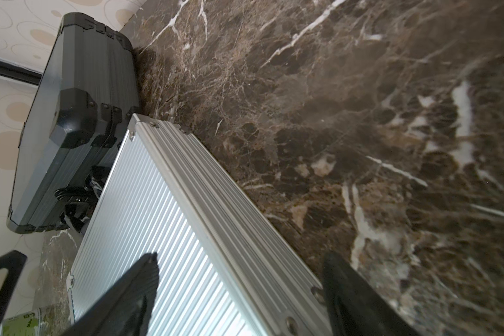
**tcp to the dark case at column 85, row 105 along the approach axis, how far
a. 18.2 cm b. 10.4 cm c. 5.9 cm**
a

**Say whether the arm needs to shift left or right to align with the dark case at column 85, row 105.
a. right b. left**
b

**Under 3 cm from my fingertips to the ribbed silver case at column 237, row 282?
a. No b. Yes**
b

